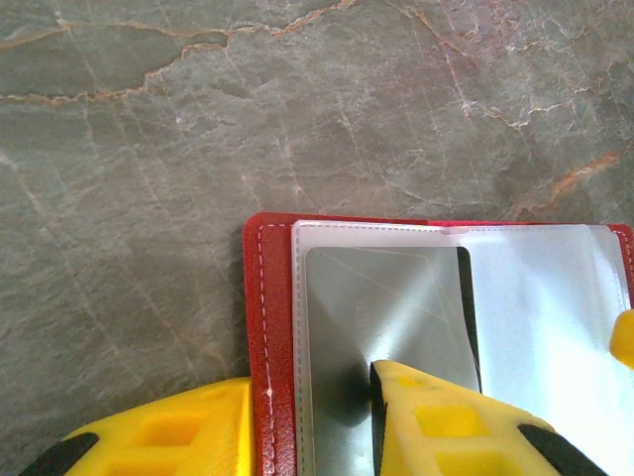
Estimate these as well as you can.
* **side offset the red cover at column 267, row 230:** 1cm to the left
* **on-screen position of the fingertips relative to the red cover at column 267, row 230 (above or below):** below
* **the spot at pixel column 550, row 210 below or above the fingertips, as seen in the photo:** above
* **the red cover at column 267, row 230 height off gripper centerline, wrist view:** 3cm up
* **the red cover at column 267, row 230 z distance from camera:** 9cm
